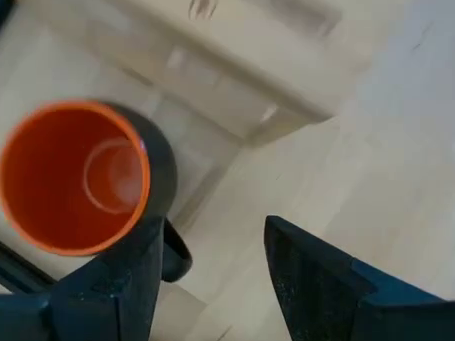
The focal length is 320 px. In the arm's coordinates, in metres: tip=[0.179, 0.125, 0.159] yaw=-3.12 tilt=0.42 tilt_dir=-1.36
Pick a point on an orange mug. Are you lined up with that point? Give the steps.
Orange mug: pixel (76, 178)
Where the gripper would land: (212, 207)
Offset right in the image ≈ -0.099 m
Offset up in the image ≈ 0.023 m
Image right, in the arm's axes = (cos(yaw), sin(yaw)) = (cos(-3.12), sin(-3.12)) = (-1.000, -0.022)
Image up, in the arm's axes = (-sin(yaw), cos(yaw)) = (0.022, -1.000)
Move = offset right × image right + offset up × image up = -0.099 × (-1.000, -0.022) + 0.023 × (0.022, -1.000) = (0.100, -0.021) m
Goal = tip + move = (0.179, 0.125) + (0.100, -0.021) = (0.279, 0.104) m
Length of the move = √(0.100² + (-0.021)²) = 0.102 m
Lined up (within 0.02 m)? 0.102 ≥ 0.02, so no
